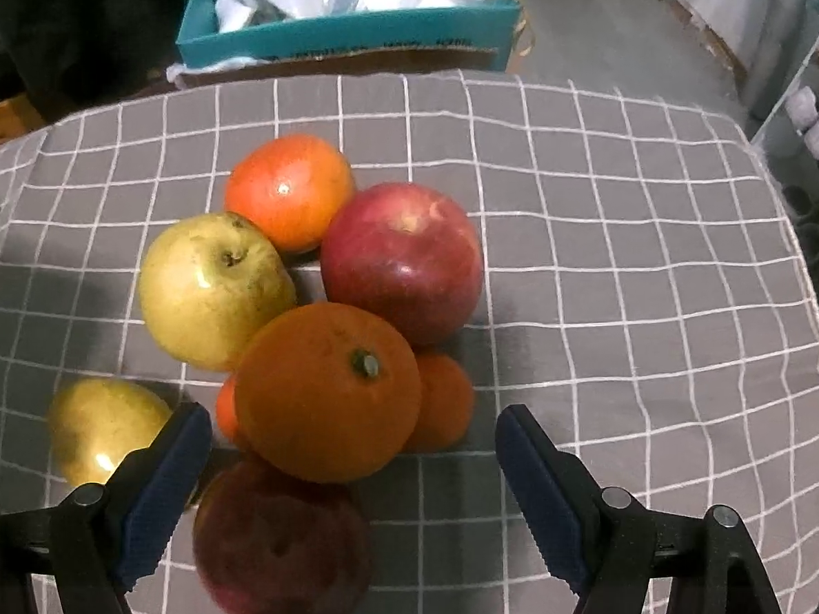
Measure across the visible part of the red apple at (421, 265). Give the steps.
True span ≈ 6.7 cm
Edges: (334, 218), (479, 297)
Span in pixels = √((479 − 334)² + (297 − 218)²) = 165 px
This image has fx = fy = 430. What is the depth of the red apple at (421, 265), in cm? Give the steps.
Depth = focal length × true span / span in pixels = 430 × 6.7 / 165 = 17.5 cm
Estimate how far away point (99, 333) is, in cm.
21.7
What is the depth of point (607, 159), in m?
0.234
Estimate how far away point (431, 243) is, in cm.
16.2
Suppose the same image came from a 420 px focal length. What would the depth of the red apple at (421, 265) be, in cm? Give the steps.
Depth = focal length × true span / span in pixels = 420 × 6.7 / 165 = 17.1 cm
